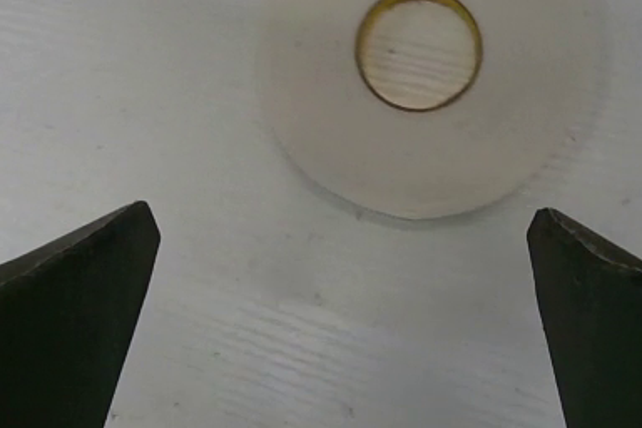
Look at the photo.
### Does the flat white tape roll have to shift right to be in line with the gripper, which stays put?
No.

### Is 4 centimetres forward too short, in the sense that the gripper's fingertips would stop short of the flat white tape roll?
Yes.

